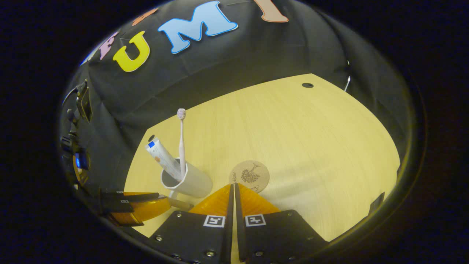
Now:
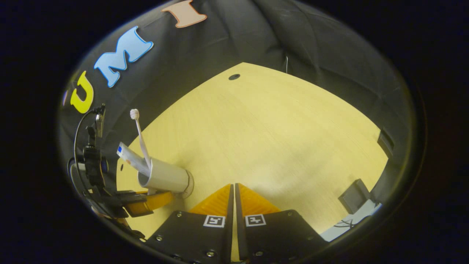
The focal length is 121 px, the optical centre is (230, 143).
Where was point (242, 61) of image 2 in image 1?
[311, 72]
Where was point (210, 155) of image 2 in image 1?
[286, 151]
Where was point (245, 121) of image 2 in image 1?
[323, 128]
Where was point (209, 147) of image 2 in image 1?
[286, 143]
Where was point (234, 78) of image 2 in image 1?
[307, 86]
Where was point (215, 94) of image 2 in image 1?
[290, 94]
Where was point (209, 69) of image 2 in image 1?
[282, 70]
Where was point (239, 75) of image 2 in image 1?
[312, 85]
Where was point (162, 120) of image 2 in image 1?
[223, 102]
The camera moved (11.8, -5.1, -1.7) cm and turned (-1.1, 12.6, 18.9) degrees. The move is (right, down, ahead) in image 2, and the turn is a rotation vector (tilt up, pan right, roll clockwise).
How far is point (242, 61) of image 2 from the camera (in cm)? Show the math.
Match in image 1: (311, 72)
Lens distortion: too large to triangulate
Depth by eye ≈ 54.3 cm
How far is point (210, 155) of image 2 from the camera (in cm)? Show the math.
Match in image 1: (286, 151)
Lens distortion: too large to triangulate
Depth by eye ≈ 29.1 cm
